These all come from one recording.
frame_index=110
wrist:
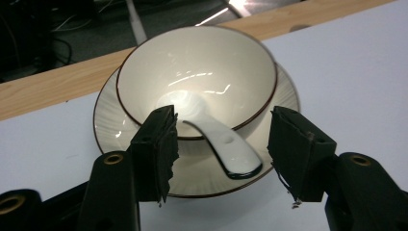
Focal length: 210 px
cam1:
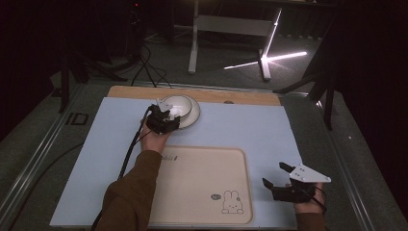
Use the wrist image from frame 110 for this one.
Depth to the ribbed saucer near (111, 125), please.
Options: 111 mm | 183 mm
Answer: 183 mm
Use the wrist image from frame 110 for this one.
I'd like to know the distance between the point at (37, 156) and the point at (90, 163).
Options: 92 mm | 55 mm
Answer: 55 mm
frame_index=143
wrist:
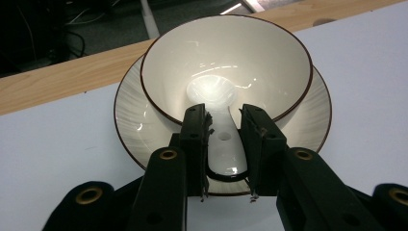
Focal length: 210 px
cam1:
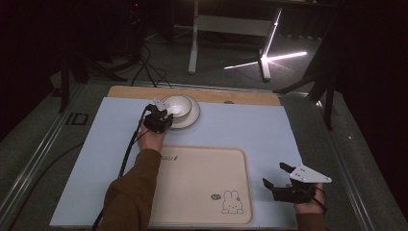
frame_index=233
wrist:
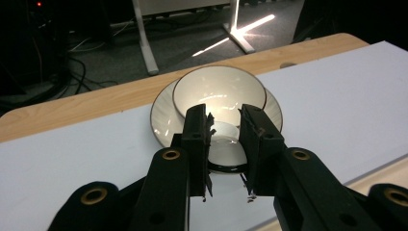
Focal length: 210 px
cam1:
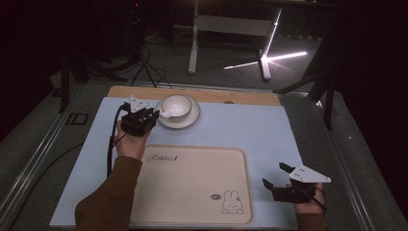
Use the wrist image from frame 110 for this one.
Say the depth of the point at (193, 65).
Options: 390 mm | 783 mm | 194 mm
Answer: 194 mm
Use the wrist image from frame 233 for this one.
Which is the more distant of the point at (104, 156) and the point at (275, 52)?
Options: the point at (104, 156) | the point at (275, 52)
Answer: the point at (275, 52)
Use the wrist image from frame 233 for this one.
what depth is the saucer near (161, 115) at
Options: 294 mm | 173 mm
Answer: 294 mm
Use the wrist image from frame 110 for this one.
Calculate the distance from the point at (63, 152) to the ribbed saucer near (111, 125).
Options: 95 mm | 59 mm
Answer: 59 mm
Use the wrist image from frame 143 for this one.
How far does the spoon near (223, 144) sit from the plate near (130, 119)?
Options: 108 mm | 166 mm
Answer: 108 mm
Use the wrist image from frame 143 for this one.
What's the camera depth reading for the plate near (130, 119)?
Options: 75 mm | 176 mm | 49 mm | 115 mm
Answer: 176 mm
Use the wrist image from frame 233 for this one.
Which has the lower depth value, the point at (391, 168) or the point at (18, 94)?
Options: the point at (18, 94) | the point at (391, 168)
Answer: the point at (391, 168)
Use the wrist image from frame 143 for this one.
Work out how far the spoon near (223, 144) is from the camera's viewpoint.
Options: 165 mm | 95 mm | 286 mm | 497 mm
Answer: 95 mm
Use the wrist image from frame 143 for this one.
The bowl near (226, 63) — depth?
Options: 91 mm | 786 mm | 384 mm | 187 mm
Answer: 187 mm
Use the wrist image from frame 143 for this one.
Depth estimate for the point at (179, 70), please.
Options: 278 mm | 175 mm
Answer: 175 mm
